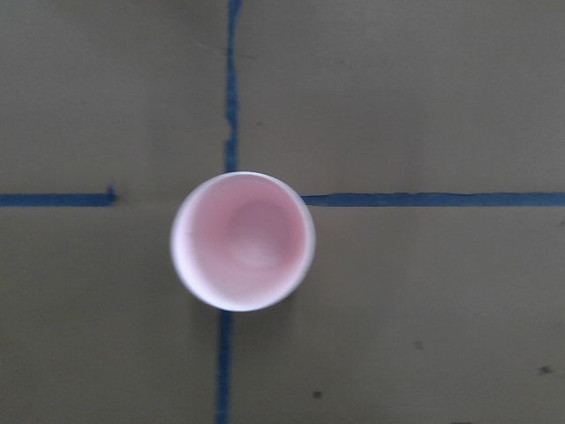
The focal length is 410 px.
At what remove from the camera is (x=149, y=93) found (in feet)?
1.02

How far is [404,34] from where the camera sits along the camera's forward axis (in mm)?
299

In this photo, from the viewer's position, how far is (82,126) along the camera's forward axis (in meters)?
0.32

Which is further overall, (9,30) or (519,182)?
(9,30)

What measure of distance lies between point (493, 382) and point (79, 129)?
364mm

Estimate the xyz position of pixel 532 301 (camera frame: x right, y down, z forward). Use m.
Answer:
(0.181, 0.066, 0.296)

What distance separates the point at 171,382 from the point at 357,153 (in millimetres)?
223

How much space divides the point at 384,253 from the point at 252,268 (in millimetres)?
99

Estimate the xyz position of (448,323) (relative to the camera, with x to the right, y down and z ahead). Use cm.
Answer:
(12.1, 8.3, 30.0)

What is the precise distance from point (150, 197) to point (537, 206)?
0.29 meters

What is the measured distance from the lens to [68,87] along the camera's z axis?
0.32 m

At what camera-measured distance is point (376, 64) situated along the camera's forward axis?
30.1cm

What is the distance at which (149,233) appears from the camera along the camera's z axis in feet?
1.03

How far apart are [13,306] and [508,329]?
37.7cm

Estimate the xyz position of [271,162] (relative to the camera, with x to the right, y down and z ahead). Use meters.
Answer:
(-0.009, -0.036, 0.307)

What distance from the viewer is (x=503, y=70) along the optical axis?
0.969 ft

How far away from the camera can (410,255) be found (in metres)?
0.30

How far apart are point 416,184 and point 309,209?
0.08m

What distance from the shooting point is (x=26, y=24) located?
12.49 inches
